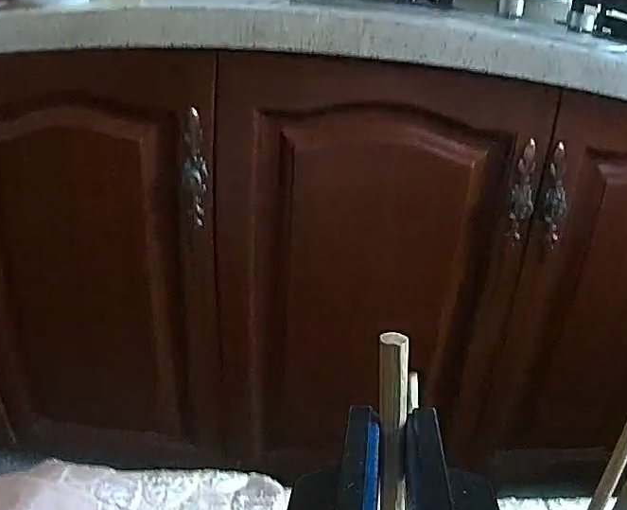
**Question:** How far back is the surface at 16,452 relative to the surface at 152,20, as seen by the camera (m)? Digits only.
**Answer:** 0.343

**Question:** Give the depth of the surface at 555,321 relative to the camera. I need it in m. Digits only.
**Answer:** 0.764

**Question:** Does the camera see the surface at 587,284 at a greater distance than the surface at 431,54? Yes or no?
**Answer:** Yes.

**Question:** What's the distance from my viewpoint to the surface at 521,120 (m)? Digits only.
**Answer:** 0.631

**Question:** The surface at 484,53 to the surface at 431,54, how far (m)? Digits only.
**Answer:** 0.058

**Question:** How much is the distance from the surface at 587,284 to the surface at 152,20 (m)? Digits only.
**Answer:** 0.640

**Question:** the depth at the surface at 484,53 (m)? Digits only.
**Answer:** 0.580

